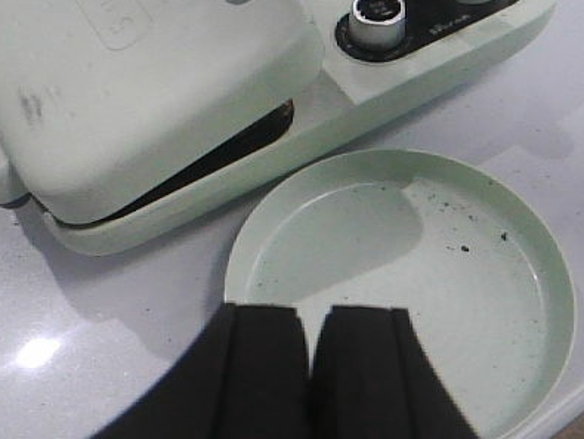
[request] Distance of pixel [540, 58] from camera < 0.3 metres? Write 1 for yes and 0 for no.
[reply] 0
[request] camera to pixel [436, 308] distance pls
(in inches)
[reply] 15.6 inches
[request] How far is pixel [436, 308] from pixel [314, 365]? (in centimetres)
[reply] 29.8 centimetres
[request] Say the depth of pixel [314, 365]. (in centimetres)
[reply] 10.9 centimetres
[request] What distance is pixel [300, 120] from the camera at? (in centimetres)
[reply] 40.2 centimetres
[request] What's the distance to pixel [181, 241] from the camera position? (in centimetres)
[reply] 43.0 centimetres
